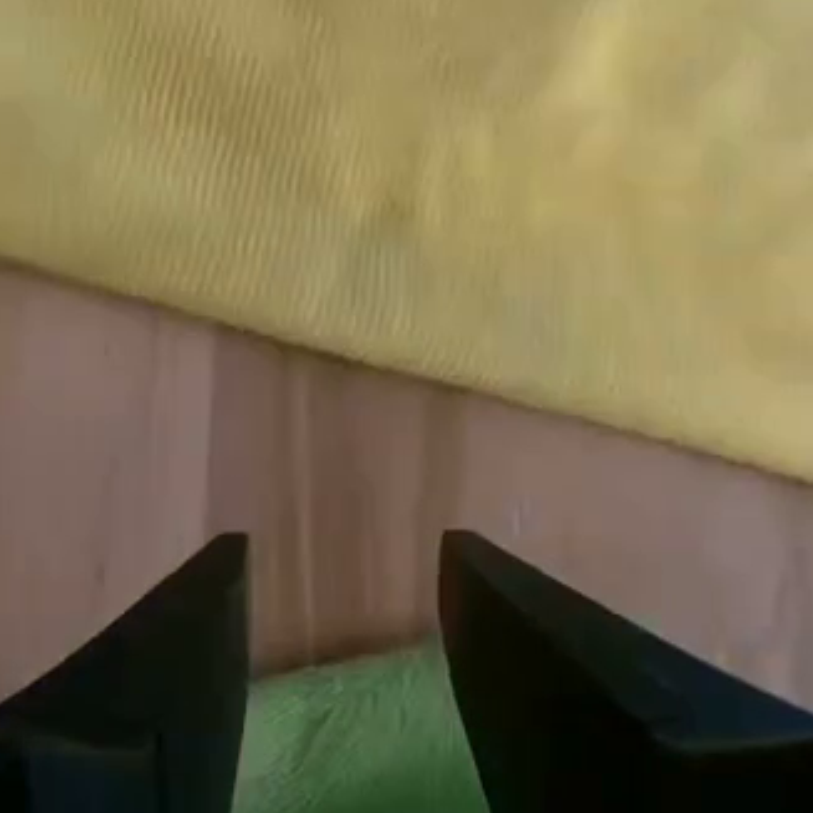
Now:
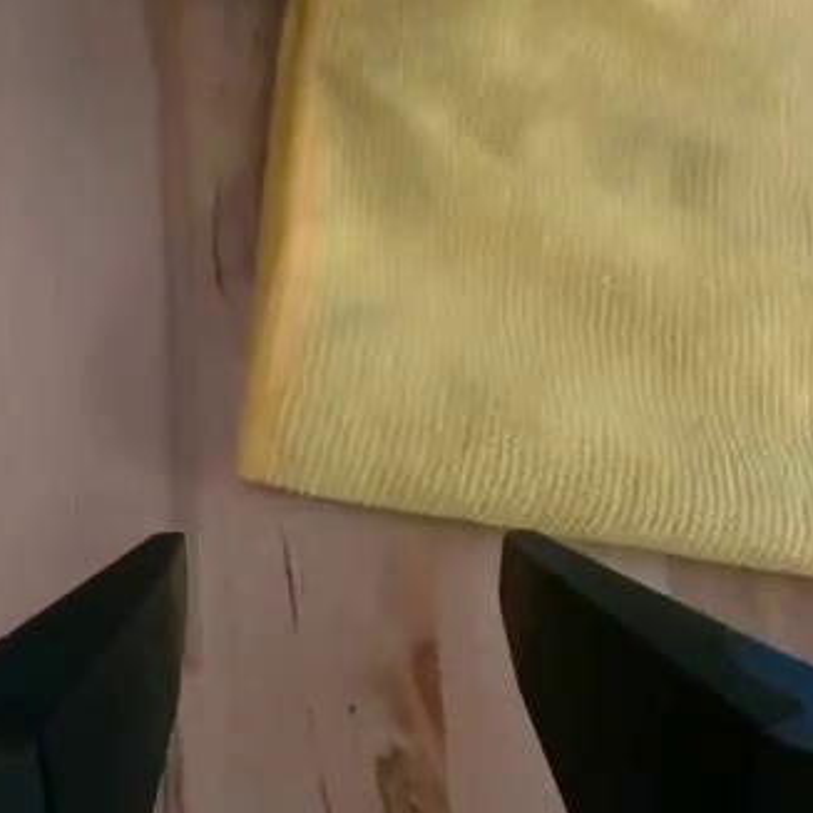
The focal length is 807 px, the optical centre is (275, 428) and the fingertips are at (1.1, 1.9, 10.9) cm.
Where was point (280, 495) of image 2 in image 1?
out of view
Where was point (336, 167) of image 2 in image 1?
out of view
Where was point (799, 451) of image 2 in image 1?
[340, 238]
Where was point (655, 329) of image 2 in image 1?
[226, 101]
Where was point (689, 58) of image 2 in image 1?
out of view
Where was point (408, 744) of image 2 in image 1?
out of view
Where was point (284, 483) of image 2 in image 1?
out of view
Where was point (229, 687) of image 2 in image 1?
out of view
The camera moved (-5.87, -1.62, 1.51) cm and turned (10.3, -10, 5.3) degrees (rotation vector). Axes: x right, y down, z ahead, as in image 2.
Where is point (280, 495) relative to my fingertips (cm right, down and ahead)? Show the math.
In image 1: out of view, so can't triangulate
Depth by eye ~ 15.6 cm
Right of the camera = (x - centre x) * depth / focal length = (280 - 275) * 15.6 / 807 = 0.1 cm
Down from the camera = (y - centre y) * depth / focal length = (495 - 428) * 15.6 / 807 = 1.3 cm
Offset = (right, down, depth) - fingertips = (0.1, 1.3, 15.6) - (1.1, 1.9, 10.9) = (-1.0, -0.6, 4.7) cm
If I closed now, would that point be between the fingertips? no
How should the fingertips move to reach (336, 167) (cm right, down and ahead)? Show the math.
In image 1: out of view, so can't triangulate
Depth by eye ~ 17.2 cm
Right of the camera = (x - centre x) * depth / focal length = (336 - 275) * 17.2 / 807 = 1.3 cm
Down from the camera = (y - centre y) * depth / focal length = (167 - 428) * 17.2 / 807 = -5.6 cm
Offset = (right, down, depth) - fingertips = (1.3, -5.6, 17.2) - (1.1, 1.9, 10.9) = (0.2, -7.5, 6.3) cm
If I closed now, would that point be between the fingertips? no
